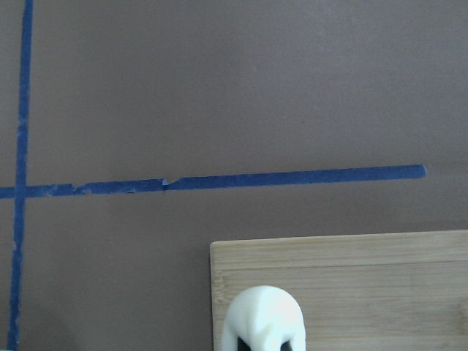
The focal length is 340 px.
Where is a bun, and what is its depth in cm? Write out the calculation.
Position in the image: (263, 314)
Edge pixels: (224, 318), (303, 318)
Apparent size = 303 - 224 = 79 px
Actual size ~ 3.4 cm
Depth = focal length * actual size / apparent size = 340 * 3.4 / 79 = 14.6 cm
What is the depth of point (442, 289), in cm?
22.3
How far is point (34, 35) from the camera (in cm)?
30.9
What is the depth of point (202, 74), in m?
0.283
